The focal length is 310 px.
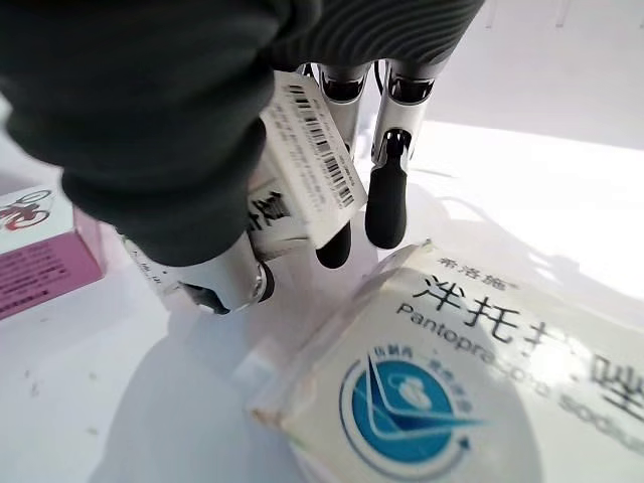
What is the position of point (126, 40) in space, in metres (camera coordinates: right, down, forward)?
(-0.019, -0.021, 0.032)

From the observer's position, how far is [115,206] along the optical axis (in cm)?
4.2

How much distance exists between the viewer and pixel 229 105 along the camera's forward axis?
40 mm

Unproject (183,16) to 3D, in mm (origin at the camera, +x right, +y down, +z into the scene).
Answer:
(-14, -23, 32)

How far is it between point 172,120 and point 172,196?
1.1 centimetres

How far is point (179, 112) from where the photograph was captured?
0.036 meters

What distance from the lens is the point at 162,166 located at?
1.55 inches

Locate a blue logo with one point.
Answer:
(405, 413)

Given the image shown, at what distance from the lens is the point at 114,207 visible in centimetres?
4.2

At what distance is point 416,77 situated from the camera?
8.3cm

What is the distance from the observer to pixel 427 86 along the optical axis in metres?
0.087

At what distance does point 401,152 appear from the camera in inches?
3.89
